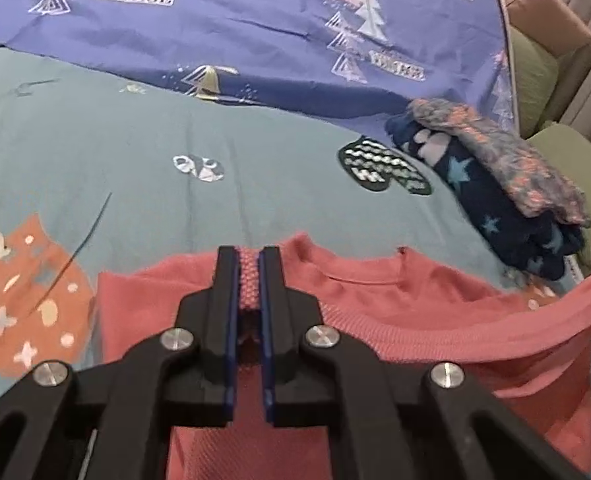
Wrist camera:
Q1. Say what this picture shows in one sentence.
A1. A black two-finger gripper is over a coral-red piece of fabric lying on a grey-teal patterned sheet, with part of the fabric raised to the right.

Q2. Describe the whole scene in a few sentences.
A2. Black gripper fingers reach in from the bottom over coral-red cloth spread on a grey-teal printed sheet. A folded dark blue cloth with stars and a grey and orange patterned cloth sit together at the right. Behind them is a blue-purple fabric printed with tree and tent-like shapes, with greenish cushion-like items in the top right corner.

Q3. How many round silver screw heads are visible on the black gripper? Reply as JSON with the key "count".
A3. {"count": 4}

Q4. For my depth test, please say which of the surface at column 57, row 370 and the surface at column 98, row 112 is the farther object.
A4. surface at column 98, row 112

